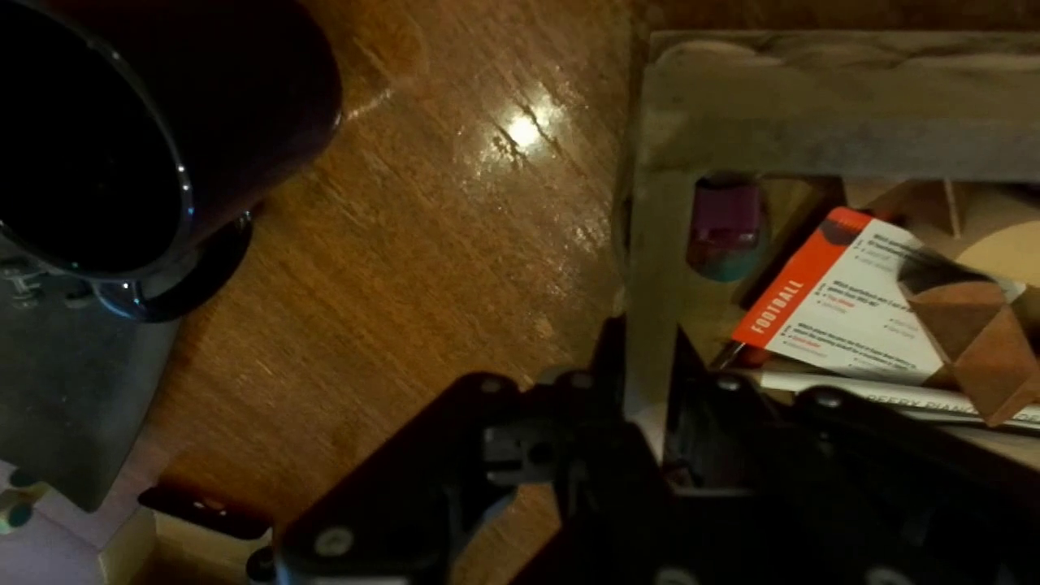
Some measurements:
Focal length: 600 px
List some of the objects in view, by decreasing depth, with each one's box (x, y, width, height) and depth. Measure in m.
gray metal plate: [0, 275, 180, 236]; 0.338 m
dark mug: [0, 0, 342, 322]; 0.233 m
brown folded cardboard piece: [900, 266, 140, 160]; 0.194 m

